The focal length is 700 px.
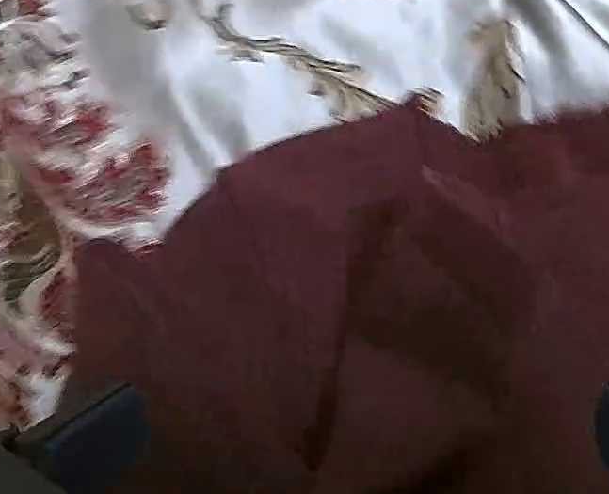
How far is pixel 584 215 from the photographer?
0.241m

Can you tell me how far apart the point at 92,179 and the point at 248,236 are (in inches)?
2.62

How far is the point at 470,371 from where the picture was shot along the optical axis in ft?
0.673

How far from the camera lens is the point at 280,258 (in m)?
0.235

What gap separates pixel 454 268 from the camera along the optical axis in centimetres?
22.8

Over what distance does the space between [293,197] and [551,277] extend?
0.093 m

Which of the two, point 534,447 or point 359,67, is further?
point 359,67

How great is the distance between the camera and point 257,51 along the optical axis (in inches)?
12.53

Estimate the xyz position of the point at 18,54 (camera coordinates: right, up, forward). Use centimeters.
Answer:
(-11.6, 7.5, 26.0)

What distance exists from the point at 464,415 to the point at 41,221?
0.509 feet

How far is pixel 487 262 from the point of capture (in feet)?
0.749

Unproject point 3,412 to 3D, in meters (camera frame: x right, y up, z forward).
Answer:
(-0.089, -0.049, 0.191)

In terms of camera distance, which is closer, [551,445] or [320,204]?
[551,445]

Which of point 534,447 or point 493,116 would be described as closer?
point 534,447

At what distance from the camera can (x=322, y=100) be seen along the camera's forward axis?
0.299 meters

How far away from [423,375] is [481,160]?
103mm

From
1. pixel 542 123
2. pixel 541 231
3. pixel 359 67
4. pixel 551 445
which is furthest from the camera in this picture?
pixel 359 67

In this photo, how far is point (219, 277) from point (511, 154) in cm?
12.4

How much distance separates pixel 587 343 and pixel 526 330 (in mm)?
20

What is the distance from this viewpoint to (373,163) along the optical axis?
26.0 centimetres

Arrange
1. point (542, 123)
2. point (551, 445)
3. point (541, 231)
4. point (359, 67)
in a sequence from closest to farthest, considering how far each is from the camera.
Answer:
point (551, 445) → point (541, 231) → point (542, 123) → point (359, 67)

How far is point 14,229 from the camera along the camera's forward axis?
229 millimetres

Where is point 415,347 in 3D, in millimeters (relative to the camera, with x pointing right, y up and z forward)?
(33, -31, 212)
